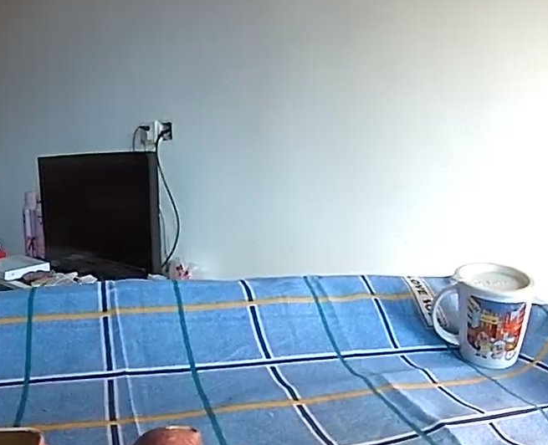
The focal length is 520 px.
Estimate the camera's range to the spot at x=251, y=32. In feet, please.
5.3 ft
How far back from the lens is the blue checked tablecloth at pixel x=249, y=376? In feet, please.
1.5 ft
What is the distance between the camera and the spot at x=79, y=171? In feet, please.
6.4 ft
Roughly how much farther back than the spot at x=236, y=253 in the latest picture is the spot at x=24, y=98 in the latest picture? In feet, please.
2.5 ft
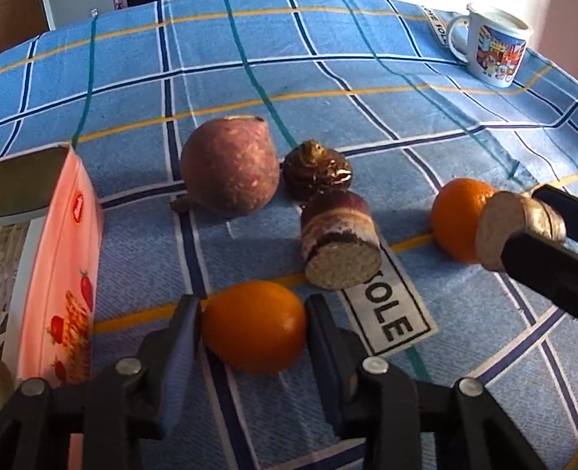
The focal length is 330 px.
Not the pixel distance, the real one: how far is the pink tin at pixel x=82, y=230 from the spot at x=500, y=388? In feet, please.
0.7 ft
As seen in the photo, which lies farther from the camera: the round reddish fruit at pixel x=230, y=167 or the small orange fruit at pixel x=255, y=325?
the round reddish fruit
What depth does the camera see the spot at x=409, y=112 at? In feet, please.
0.8 ft
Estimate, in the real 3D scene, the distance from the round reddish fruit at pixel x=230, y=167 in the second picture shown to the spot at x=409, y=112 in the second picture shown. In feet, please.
0.6 ft
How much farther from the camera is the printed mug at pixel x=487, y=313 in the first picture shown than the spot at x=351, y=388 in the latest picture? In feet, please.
1.5 ft
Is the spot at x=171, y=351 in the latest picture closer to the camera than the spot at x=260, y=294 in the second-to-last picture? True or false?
true
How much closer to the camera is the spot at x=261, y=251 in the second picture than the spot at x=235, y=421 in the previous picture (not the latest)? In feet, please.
0.7 ft
